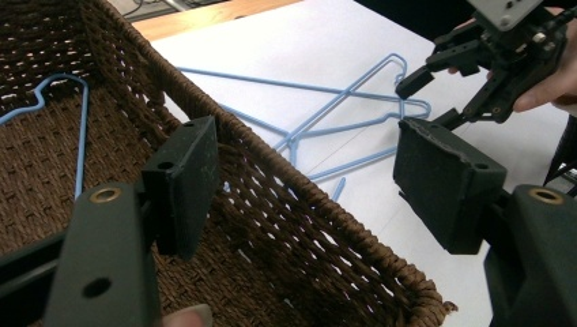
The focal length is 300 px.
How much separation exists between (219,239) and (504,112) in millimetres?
270

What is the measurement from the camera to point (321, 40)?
0.50 m

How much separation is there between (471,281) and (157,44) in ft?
1.52

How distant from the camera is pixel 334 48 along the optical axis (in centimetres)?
48.8

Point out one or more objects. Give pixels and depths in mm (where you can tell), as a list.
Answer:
- basket wall (272, 198): 176 mm
- hangers (340, 102)

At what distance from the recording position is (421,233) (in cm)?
28.2

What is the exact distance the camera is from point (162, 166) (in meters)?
0.08

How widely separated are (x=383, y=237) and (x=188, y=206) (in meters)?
0.23

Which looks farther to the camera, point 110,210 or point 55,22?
point 55,22

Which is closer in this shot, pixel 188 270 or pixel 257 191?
pixel 257 191

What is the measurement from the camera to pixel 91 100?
0.31 m

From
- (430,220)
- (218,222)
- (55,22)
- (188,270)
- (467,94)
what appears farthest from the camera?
(467,94)

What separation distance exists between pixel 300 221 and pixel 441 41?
0.27 metres

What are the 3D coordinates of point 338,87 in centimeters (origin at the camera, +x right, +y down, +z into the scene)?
(7.2, -10.6, 41.7)

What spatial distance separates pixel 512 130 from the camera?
42.4 centimetres

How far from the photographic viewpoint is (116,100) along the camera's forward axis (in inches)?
12.57

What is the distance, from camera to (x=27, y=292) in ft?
0.20

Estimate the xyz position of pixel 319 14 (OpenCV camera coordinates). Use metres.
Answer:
(0.061, -0.285, 0.562)
